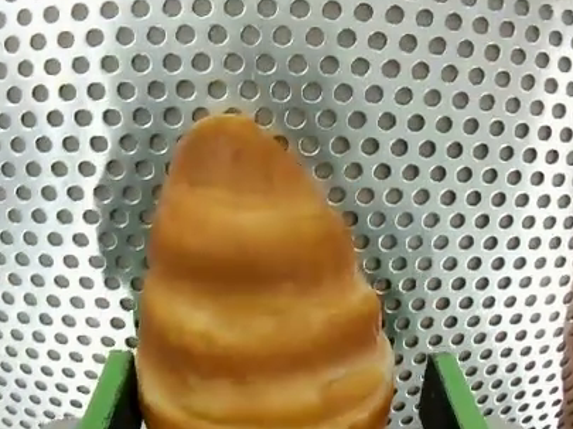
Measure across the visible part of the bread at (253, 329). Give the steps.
Physical size ~ 6.3 cm
Edges: (134, 358), (379, 299)
Size in the image = sqrt((379 - 134)**2 + (358 - 299)**2) = 252 px
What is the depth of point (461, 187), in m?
0.140
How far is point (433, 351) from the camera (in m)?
0.161
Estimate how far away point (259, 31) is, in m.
0.123
